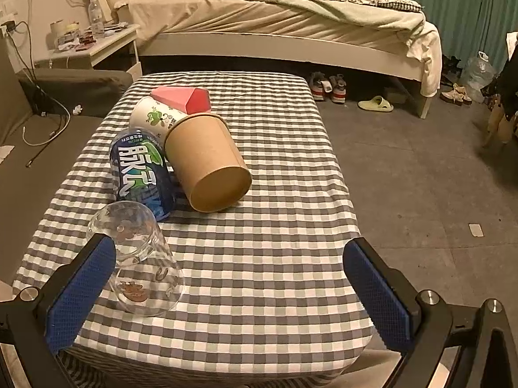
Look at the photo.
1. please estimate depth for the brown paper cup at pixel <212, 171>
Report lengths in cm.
26.8 centimeters
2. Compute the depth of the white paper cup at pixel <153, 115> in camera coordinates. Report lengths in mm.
369 millimeters
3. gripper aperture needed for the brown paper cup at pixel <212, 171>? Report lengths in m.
0.072 meters
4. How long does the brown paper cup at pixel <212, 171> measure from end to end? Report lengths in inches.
4.5 inches
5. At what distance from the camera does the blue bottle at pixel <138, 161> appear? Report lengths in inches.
11.3 inches
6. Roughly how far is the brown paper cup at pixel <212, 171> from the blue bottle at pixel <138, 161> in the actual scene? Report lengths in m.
0.085 meters
